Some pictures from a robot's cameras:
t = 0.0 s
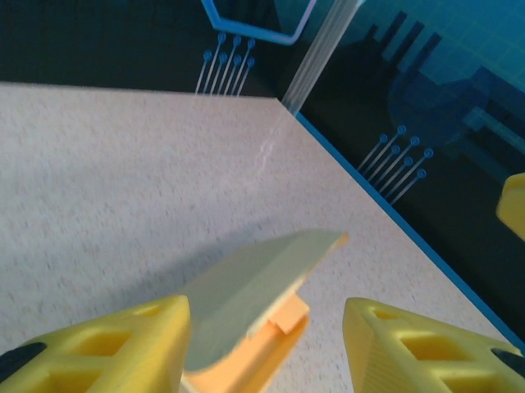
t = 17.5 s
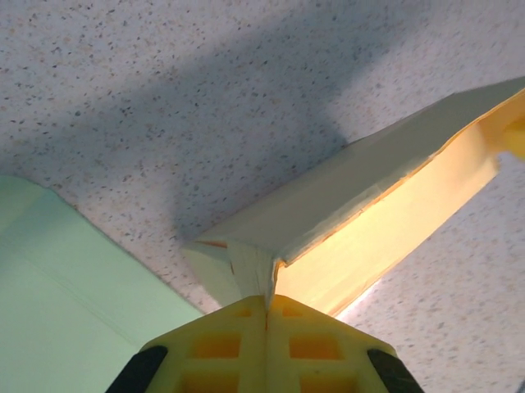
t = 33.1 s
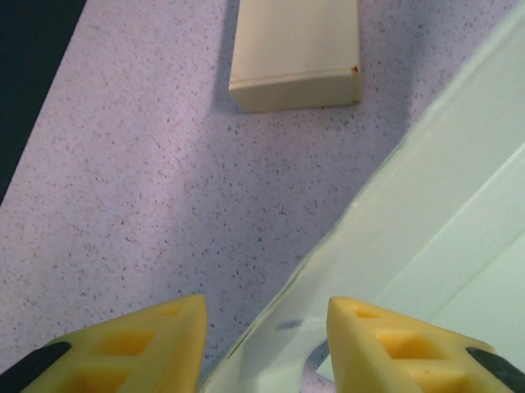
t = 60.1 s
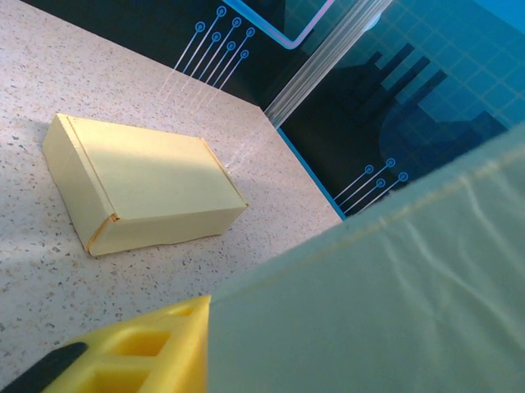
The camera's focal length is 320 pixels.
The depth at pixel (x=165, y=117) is 42.9 centimeters.
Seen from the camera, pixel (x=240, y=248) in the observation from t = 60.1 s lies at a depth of 34.3 centimeters.
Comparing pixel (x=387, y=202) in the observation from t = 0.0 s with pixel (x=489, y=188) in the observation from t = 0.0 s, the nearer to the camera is pixel (x=489, y=188) in the observation from t = 0.0 s.
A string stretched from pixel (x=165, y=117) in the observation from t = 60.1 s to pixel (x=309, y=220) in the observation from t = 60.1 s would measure 26.0 centimeters.
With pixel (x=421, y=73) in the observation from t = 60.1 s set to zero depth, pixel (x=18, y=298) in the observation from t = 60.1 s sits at -40.8 centimeters.
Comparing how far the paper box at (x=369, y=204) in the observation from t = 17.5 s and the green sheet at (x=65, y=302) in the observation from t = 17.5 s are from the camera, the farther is the green sheet.
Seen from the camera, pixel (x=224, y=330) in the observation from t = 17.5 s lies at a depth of 7.0 centimeters.
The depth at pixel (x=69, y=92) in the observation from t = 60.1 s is 32.8 centimeters.
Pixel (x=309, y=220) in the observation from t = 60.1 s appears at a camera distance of 50.6 centimeters.
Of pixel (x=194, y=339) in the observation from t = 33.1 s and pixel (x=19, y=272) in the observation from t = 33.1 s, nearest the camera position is pixel (x=194, y=339) in the observation from t = 33.1 s.
